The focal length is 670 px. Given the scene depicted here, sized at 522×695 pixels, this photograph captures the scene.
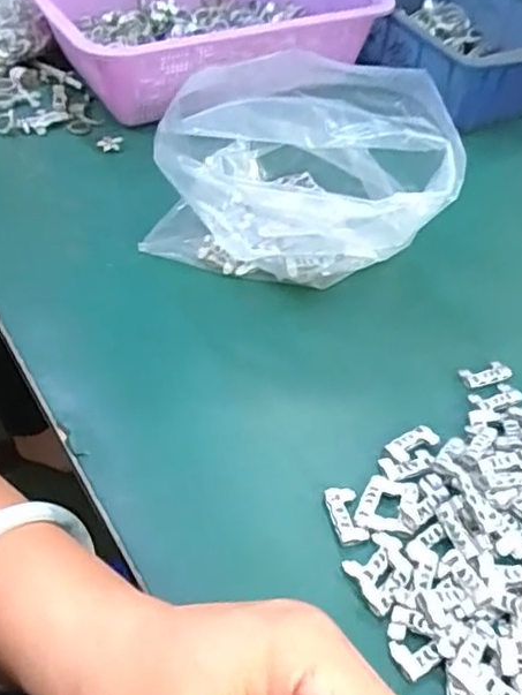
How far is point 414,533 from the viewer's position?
334 mm

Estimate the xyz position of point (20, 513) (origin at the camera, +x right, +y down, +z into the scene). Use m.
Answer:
(-0.087, 0.060, 0.240)

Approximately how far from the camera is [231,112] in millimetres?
450

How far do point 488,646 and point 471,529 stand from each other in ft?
0.181

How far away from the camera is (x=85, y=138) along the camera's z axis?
57.0 centimetres

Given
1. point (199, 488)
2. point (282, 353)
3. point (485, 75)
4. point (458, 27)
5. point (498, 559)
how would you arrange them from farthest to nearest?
point (458, 27)
point (485, 75)
point (282, 353)
point (199, 488)
point (498, 559)

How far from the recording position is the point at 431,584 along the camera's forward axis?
1.027 feet

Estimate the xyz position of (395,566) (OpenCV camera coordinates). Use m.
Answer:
(0.065, 0.105, 0.321)

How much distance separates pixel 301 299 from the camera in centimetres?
46.6

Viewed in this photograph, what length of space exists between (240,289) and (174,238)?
0.193ft

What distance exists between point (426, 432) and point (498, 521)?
0.211 ft

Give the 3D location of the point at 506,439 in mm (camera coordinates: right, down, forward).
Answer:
(137, 52, 374)

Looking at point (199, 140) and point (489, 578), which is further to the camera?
point (199, 140)

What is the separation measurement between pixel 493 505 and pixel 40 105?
500 millimetres

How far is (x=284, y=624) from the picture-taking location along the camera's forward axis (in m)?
0.184

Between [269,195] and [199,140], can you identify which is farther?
[199,140]

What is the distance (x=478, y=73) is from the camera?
0.594 metres

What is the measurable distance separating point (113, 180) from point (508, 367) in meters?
0.322

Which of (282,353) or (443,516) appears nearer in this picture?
(443,516)

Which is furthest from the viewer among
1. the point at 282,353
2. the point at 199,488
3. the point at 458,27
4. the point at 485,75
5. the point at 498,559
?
the point at 458,27

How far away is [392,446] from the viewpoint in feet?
1.221

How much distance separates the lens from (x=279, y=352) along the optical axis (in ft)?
1.413

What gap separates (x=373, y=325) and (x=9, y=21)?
18.19 inches
